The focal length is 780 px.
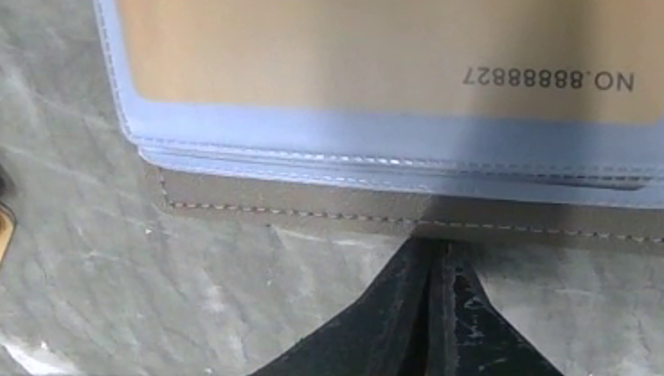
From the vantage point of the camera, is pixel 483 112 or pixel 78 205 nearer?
pixel 483 112

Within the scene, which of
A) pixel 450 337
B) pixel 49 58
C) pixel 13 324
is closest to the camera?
pixel 450 337

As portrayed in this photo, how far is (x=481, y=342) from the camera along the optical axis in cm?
9.0

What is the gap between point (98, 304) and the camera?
194 millimetres

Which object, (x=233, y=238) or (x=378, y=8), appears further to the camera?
(x=233, y=238)

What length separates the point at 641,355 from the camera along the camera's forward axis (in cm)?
14.6

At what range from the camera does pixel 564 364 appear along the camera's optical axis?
0.15m

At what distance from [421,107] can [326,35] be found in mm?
18

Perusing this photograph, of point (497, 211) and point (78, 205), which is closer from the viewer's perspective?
point (497, 211)

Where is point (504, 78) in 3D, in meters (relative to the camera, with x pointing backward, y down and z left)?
(-0.111, -0.016, -0.025)

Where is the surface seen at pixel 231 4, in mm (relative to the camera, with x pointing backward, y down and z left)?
(-122, -28, 15)

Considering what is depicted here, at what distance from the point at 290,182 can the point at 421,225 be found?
0.084 feet

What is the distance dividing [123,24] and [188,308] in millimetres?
75

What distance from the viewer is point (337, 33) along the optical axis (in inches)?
4.63

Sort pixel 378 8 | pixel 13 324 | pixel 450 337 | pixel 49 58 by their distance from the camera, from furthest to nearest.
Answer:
pixel 13 324 > pixel 49 58 > pixel 378 8 > pixel 450 337

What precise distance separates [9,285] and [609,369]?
0.14 metres

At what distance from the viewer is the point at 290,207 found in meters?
0.15

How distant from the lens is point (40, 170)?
178mm

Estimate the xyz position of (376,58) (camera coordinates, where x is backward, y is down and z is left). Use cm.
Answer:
(-11.7, -1.9, -0.7)

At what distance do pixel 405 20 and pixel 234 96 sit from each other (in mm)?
32

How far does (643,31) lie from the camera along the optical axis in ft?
0.33

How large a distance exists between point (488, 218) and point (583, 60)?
0.119ft

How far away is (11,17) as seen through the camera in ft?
0.53
